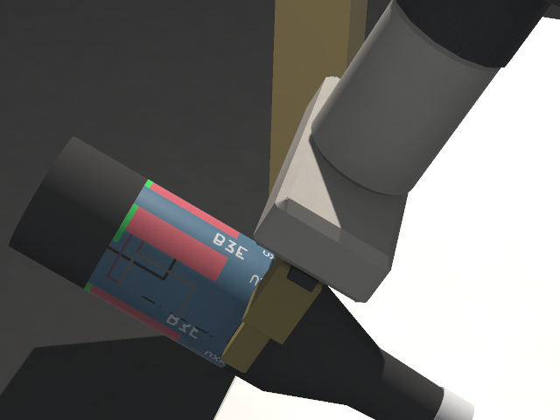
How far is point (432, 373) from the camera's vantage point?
94.0 centimetres

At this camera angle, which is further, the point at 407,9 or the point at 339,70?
the point at 339,70

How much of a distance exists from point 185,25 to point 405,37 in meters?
2.530

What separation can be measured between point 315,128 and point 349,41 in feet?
3.792

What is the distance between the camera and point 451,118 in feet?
1.702

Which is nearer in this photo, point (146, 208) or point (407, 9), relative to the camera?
point (407, 9)

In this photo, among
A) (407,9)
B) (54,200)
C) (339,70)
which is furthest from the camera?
(339,70)

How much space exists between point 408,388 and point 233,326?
0.091m

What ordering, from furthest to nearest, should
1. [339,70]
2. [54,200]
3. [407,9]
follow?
[339,70] → [54,200] → [407,9]

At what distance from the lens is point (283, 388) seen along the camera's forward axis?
59.4cm

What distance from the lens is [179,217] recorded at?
0.584m

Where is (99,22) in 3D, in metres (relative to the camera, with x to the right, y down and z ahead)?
(-0.425, -0.442, 2.991)

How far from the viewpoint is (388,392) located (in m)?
0.600

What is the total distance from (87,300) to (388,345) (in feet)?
4.130

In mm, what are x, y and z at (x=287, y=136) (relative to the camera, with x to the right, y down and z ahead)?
(10, -104, 1783)

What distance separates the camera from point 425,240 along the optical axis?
1076 mm

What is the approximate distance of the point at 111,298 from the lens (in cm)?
58.7

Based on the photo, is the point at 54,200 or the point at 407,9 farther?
the point at 54,200

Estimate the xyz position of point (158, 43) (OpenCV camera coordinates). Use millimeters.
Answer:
(-278, -383, 2915)

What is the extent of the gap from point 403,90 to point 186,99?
222.6cm

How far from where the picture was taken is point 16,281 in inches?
86.22

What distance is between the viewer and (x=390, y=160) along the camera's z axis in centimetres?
52.6

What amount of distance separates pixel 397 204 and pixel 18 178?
1.986 m
